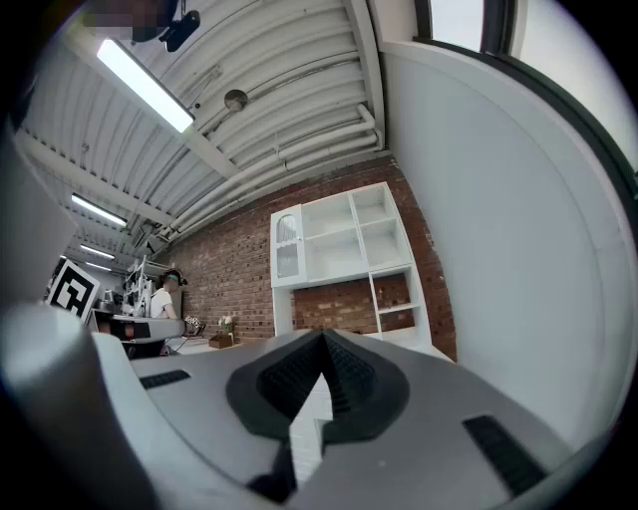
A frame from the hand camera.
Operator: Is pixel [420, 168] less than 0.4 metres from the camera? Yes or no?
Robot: no
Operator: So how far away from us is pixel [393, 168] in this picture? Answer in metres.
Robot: approx. 1.384 metres
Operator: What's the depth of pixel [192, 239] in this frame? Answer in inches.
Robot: approx. 89.1 inches
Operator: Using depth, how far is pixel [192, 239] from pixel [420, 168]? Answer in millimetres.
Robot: approx. 3427 millimetres
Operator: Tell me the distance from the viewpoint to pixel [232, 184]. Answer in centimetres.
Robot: approx. 151.3 centimetres
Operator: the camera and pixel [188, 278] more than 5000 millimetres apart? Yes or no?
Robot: no
